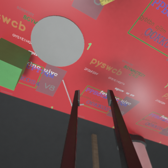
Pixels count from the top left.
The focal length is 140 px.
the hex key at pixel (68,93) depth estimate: 0.30m.
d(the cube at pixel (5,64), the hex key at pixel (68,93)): 0.14m.
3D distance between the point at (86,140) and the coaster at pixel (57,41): 1.92m.
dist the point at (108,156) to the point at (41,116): 1.44m.
